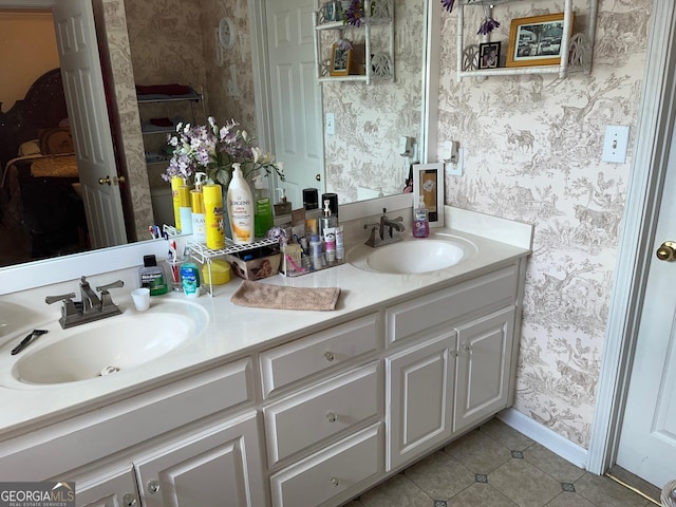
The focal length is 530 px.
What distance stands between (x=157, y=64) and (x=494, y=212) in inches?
54.0

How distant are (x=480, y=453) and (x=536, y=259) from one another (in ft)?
2.71

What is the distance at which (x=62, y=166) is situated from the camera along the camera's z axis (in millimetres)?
1535

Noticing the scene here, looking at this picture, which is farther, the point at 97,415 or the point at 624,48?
the point at 624,48

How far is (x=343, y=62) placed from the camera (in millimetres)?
2078

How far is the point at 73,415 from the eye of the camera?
3.80ft

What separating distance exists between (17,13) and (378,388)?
1.49m

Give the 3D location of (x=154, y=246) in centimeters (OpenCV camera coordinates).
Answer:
(-59, -2, 169)

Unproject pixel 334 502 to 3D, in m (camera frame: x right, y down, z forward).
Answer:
(-0.01, 0.83, 1.76)

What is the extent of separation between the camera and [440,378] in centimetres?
193

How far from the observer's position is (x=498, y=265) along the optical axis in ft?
6.40

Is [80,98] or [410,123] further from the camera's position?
[410,123]

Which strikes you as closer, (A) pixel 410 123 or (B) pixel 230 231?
(B) pixel 230 231

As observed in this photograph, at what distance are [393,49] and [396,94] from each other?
0.18 metres

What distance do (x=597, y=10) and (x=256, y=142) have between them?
1.19 metres

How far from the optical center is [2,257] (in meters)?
1.49

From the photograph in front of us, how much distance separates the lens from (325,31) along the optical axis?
2.00m

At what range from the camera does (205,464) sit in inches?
54.6

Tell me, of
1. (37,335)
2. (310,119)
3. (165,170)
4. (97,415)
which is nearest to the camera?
(97,415)

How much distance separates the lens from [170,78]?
163cm

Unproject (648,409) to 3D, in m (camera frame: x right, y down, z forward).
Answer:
(1.13, 0.57, 1.92)

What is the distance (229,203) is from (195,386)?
0.60 metres

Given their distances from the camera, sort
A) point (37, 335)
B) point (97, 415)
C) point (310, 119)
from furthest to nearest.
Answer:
point (310, 119)
point (37, 335)
point (97, 415)
